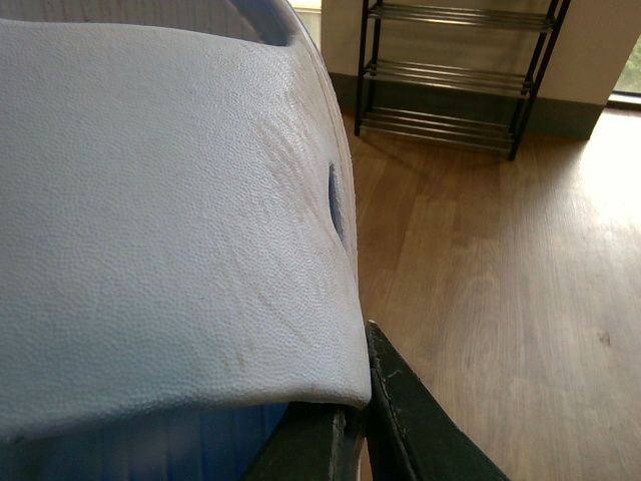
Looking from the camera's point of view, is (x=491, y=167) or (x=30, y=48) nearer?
(x=30, y=48)

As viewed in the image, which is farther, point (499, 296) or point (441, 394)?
point (499, 296)

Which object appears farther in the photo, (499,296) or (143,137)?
(499,296)

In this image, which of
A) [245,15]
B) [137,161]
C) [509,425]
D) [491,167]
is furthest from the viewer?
[491,167]

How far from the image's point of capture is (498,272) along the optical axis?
79.0 cm

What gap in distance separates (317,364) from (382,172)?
1038 mm

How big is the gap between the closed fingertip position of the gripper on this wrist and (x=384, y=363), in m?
0.025

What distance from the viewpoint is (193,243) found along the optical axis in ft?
0.192

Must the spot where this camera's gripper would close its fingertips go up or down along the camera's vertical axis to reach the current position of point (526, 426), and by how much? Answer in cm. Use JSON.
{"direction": "down", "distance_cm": 23.6}

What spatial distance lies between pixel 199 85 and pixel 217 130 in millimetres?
10

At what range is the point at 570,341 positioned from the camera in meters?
0.677

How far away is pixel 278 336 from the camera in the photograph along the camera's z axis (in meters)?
0.061

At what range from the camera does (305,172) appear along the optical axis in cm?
7.5

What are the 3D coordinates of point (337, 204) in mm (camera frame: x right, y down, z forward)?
(3, -9, 85)

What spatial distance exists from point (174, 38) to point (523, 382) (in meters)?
0.687

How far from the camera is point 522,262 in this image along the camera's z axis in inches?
32.17

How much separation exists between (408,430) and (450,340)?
0.650 meters

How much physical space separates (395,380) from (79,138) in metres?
0.066

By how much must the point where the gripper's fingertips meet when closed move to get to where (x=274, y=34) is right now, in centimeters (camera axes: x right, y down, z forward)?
(-2.0, -7.6, 0.1)

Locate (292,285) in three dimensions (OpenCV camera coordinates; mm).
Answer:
(-4, 6, 64)

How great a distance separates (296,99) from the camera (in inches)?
3.21

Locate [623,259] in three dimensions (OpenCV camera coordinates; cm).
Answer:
(64.1, 2.9, 83.6)

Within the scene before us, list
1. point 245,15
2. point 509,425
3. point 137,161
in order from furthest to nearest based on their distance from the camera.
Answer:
point 509,425, point 245,15, point 137,161

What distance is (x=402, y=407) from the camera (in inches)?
2.67

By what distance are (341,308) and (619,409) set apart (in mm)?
722

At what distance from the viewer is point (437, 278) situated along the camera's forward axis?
0.773 m

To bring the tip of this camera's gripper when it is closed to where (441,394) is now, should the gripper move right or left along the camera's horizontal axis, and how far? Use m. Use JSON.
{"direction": "right", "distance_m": 0.173}
